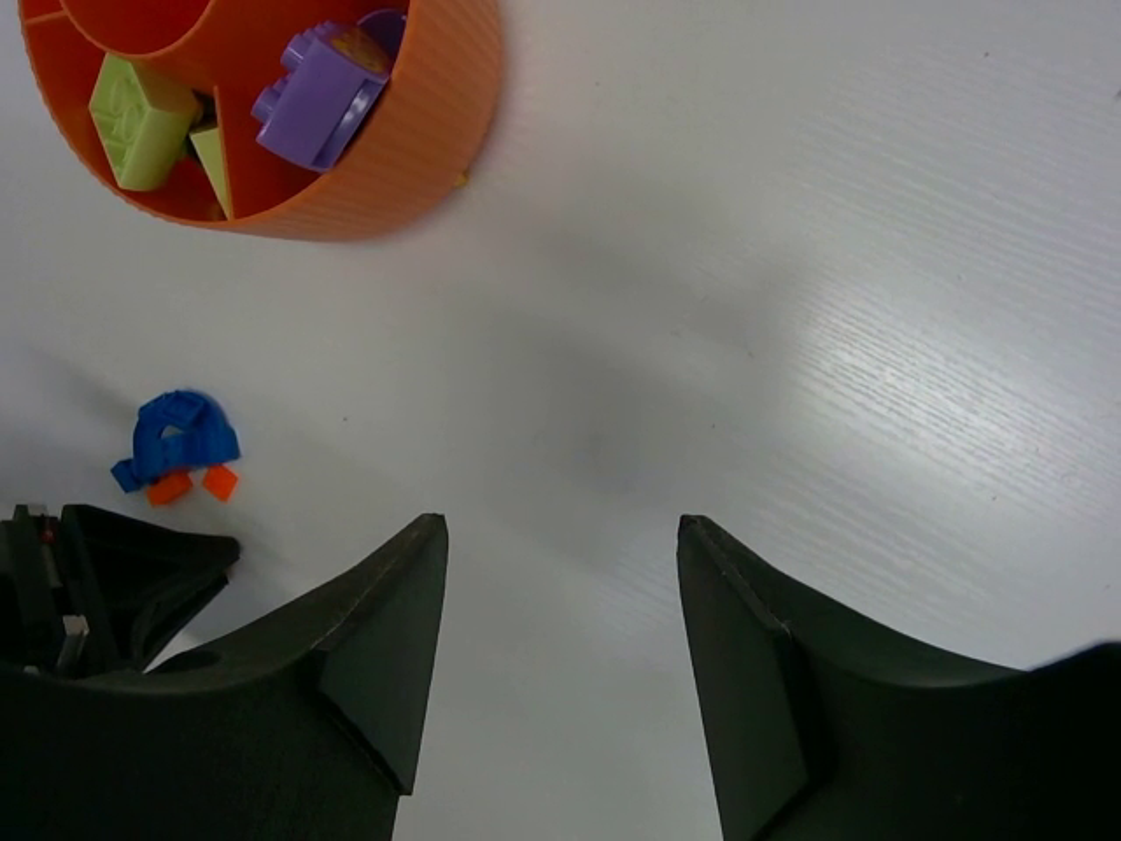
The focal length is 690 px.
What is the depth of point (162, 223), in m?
0.338
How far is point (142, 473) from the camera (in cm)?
34.6
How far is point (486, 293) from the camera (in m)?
0.301
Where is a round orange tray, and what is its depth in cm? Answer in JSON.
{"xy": [219, 48], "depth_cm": 19.8}
